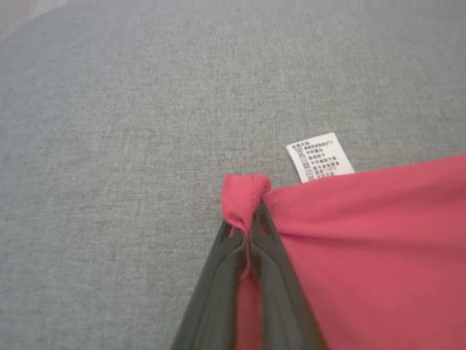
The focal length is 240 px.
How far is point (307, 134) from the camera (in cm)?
11.9
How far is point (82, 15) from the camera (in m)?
0.183
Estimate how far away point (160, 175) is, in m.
0.113
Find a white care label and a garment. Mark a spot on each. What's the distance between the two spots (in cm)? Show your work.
White care label: pixel (319, 156), depth: about 11.3 cm
Garment: pixel (397, 243), depth: about 9.6 cm
Offset in the image plane: about 4.6 cm
Depth offset = 11.3 - 9.6 = 1.7 cm
Total distance = sqrt(offset in the image plane^2 + depth offset^2) = sqrt(4.6^2 + 1.7^2) = 4.9 cm
